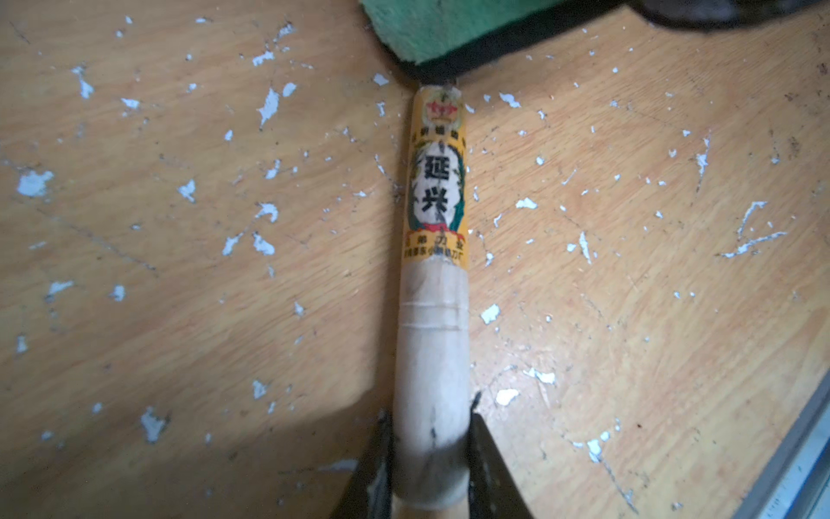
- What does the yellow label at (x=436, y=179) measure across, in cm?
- 2.1 cm
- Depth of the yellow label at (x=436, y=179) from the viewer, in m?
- 0.102 m
